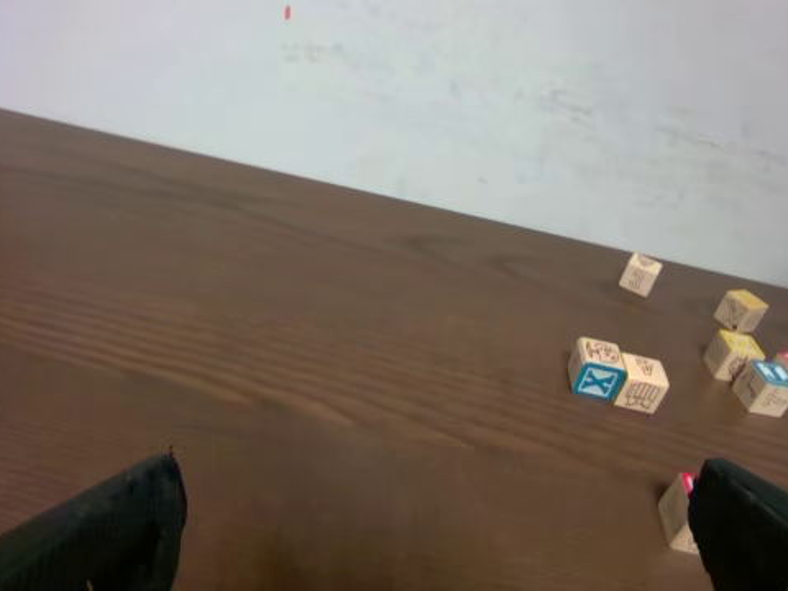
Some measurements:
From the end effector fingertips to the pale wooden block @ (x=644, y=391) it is 0.315 m.
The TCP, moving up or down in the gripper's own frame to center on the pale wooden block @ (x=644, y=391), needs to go 0.152 m down.
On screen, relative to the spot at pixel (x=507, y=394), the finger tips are lower.
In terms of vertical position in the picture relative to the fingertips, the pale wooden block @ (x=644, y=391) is further up.
